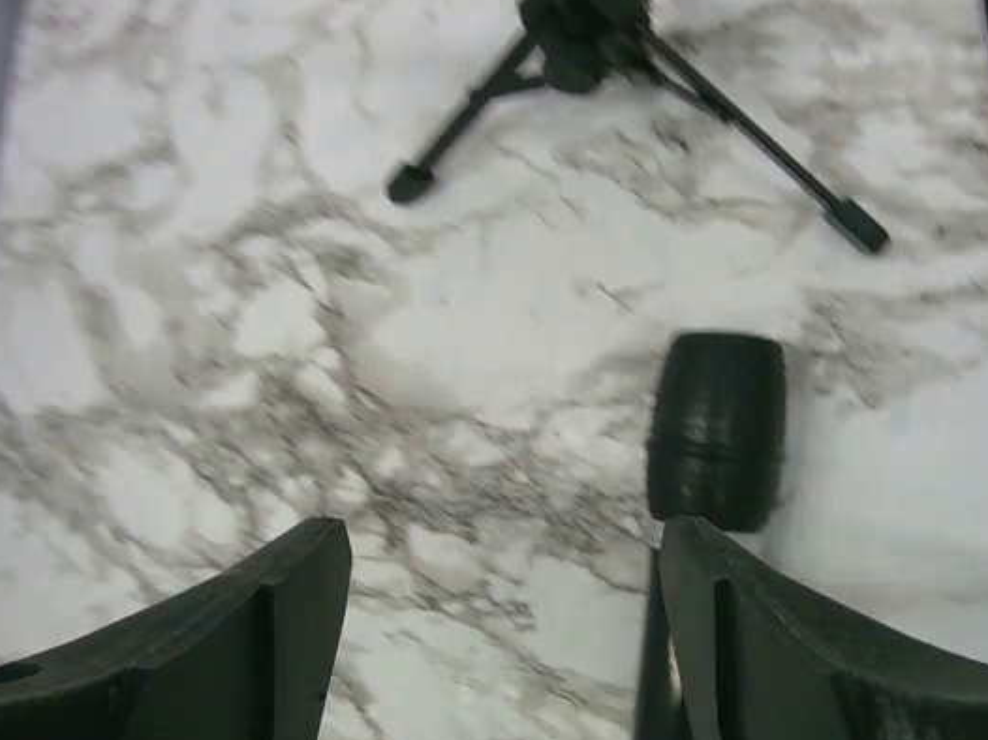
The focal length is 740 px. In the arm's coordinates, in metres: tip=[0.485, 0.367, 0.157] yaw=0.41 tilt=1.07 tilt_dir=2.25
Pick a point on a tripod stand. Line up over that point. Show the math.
Tripod stand: at (590, 30)
Where the gripper would land: (680, 536)
Error right in the image ≈ -0.003 m
Error up in the image ≈ 0.156 m
Image right, in the arm's axes = (cos(yaw), sin(yaw)) = (cos(0.41), sin(0.41)) = (0.917, 0.399)
Image up, in the arm's axes = (-sin(yaw), cos(yaw)) = (-0.399, 0.917)
Move = error right · image right + error up · image up = -0.003 · (0.917, 0.399) + 0.156 · (-0.399, 0.917) = (-0.065, 0.142) m
Goal = tip + move = (0.485, 0.367) + (-0.065, 0.142) = (0.420, 0.509) m
Distance to move = √((-0.065)² + 0.142²) = 0.156 m
Lined up before the move (within 0.02 m)? 0.156 ≥ 0.02, so no
